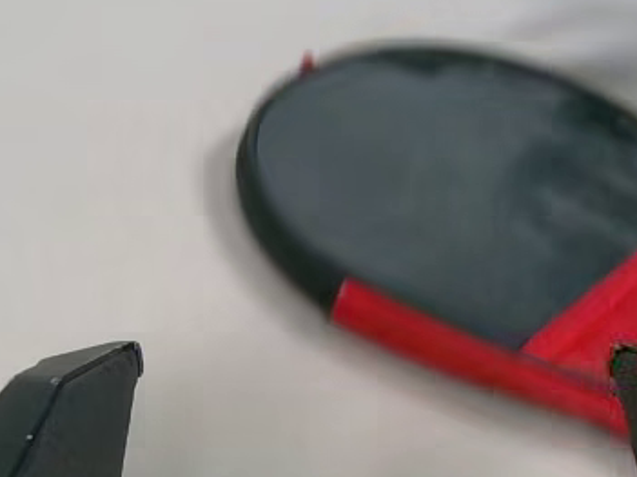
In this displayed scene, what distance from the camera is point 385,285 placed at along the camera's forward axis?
0.193 metres

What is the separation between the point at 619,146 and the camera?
0.274 meters

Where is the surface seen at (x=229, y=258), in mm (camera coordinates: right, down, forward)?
(-26, 6, 211)

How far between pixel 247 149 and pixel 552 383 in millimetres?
118

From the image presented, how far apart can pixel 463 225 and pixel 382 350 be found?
0.175ft

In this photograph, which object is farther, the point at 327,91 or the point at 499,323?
the point at 327,91

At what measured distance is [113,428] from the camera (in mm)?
88

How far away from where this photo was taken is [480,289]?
0.201m

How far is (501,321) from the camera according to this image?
0.628 feet

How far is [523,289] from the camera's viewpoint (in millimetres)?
205

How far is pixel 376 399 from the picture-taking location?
0.177 m

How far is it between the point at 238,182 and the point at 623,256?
0.407 ft

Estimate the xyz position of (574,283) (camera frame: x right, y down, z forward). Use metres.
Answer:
(0.076, 0.014, 0.212)

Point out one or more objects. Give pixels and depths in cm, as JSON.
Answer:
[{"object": "blurred case", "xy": [467, 231], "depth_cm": 22.1}]

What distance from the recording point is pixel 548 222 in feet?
0.764

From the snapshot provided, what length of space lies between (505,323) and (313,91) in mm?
118
